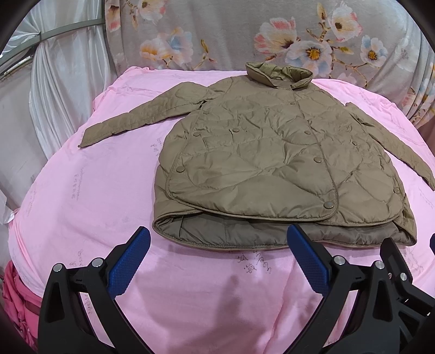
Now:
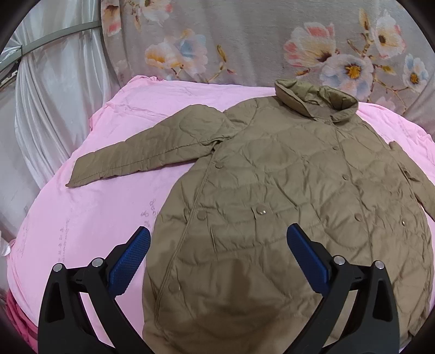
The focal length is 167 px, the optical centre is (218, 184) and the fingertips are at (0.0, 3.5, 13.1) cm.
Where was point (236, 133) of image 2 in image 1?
[216, 96]
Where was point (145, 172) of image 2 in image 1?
[150, 125]
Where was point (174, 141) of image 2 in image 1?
[172, 104]
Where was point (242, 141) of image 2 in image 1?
[221, 100]
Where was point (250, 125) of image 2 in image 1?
[227, 92]
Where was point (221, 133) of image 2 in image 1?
[206, 97]
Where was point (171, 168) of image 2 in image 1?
[170, 120]
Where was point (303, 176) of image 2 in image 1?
[265, 115]
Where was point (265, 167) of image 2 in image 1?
[237, 111]
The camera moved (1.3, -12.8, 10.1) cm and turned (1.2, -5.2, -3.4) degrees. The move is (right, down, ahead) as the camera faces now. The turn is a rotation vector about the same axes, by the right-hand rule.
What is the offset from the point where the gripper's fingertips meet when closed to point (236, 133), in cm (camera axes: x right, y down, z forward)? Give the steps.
In image 1: (216, 96)
Lens distortion: too large to triangulate
Depth by eye ~ 31.4 cm
Right of the camera ~ 3.5 cm
Down from the camera ~ -9.9 cm
Offset = (right, down, depth) - fingertips = (3.5, -9.9, 31.4) - (0.0, 3.5, 13.1) = (3.5, -13.4, 18.3) cm
Between the fingers? no
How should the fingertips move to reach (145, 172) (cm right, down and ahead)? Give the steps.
In image 1: (150, 125)
Lens distortion: too large to triangulate
Depth by eye ~ 30.1 cm
Right of the camera ~ -14.1 cm
Down from the camera ~ -2.2 cm
Offset = (right, down, depth) - fingertips = (-14.1, -2.2, 30.1) - (0.0, 3.5, 13.1) = (-14.1, -5.7, 17.0) cm
Between the fingers? no
